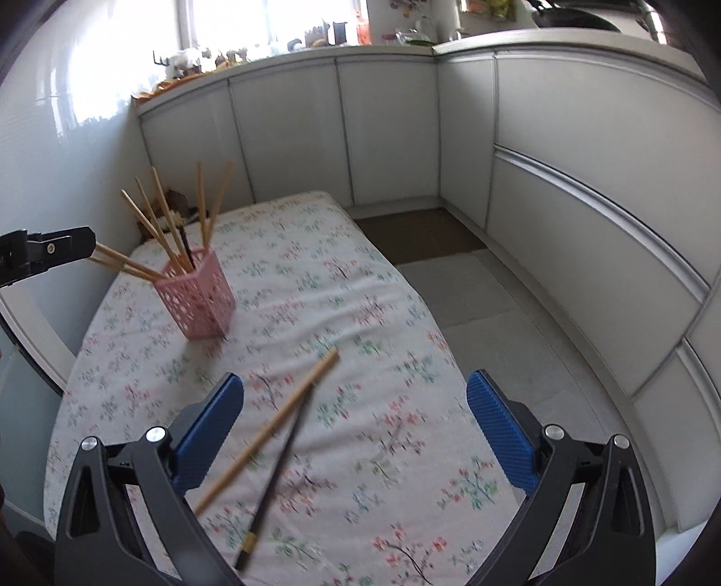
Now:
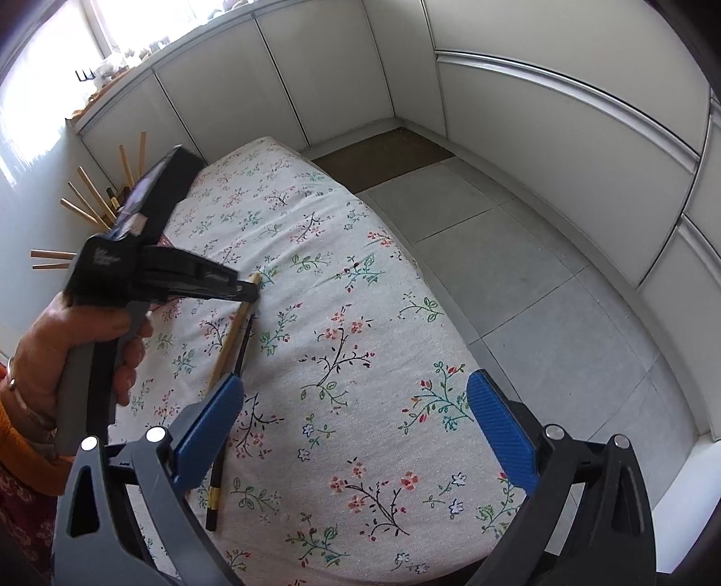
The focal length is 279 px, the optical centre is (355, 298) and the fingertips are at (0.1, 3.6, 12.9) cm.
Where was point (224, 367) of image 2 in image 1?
[277, 425]
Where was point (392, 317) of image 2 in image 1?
[443, 415]
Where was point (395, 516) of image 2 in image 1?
[424, 570]
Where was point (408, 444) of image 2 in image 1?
[442, 517]
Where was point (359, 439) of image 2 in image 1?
[403, 509]
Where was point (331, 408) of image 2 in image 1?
[382, 482]
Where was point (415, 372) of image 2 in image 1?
[456, 462]
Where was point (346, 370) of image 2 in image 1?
[399, 453]
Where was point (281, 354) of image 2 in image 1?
[340, 429]
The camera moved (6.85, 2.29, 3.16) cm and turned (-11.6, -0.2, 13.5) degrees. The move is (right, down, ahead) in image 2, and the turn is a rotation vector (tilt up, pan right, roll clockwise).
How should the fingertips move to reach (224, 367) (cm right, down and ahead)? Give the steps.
In image 1: (277, 425)
Lens distortion: too large to triangulate
Estimated depth ~ 22.6 cm
Right of the camera ~ -11.8 cm
Down from the camera ~ 6.2 cm
From the fingertips = (right, down, depth) - fingertips = (-11.8, 6.2, 22.6) - (0.1, 3.6, 12.9) = (-11.9, 2.6, 9.7) cm
Is that point where the fingertips would close? no
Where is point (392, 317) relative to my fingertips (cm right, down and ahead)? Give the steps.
In image 1: (443, 415)
Lens distortion: too large to triangulate
Estimated depth ~ 20.8 cm
Right of the camera = (x - centre x) * depth / focal length = (392 - 355) * 20.8 / 279 = 2.8 cm
Down from the camera = (y - centre y) * depth / focal length = (317 - 298) * 20.8 / 279 = 1.4 cm
From the fingertips = (right, down, depth) - fingertips = (2.8, 1.4, 20.8) - (0.1, 3.6, 12.9) = (2.7, -2.2, 7.9) cm
Is that point where the fingertips would close? no
